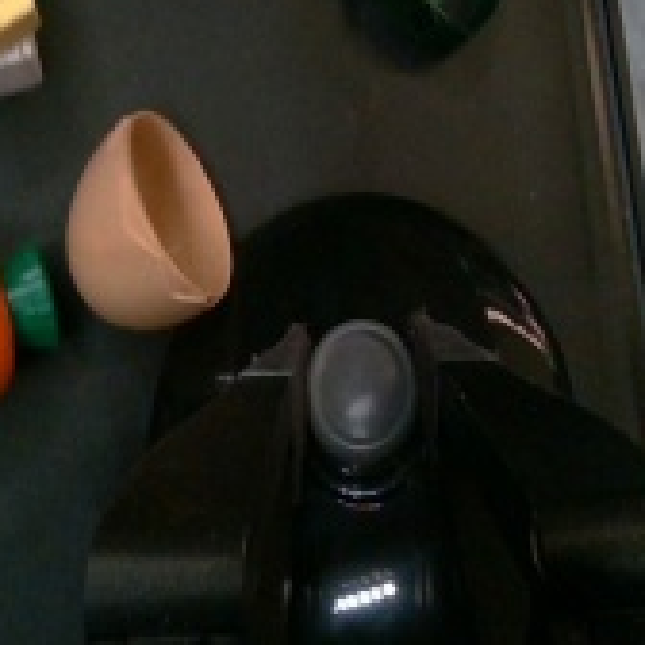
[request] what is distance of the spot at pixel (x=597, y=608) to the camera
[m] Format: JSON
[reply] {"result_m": 0.072}
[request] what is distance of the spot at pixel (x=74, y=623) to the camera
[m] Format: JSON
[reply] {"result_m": 0.163}
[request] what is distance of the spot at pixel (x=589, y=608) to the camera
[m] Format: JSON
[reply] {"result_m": 0.072}
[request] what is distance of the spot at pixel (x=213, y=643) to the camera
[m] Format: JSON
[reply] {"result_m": 0.072}
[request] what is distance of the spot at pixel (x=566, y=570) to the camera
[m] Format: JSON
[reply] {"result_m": 0.071}
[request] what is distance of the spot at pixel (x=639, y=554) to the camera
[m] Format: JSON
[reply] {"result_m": 0.071}
